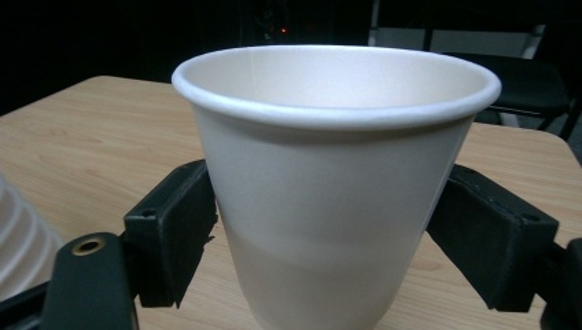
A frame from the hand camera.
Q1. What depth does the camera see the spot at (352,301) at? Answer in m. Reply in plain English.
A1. The depth of the spot at (352,301) is 0.077 metres.

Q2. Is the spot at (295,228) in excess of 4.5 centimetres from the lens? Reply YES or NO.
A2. YES

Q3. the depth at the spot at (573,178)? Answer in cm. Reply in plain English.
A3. The depth of the spot at (573,178) is 30.4 centimetres.

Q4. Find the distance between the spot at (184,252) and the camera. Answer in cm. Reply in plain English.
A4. In this image, the depth of the spot at (184,252) is roughly 7.5 centimetres.

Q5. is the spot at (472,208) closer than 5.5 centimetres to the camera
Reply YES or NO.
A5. NO

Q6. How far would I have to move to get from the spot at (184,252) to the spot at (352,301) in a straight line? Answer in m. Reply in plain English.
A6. The distance from the spot at (184,252) to the spot at (352,301) is 0.045 metres.

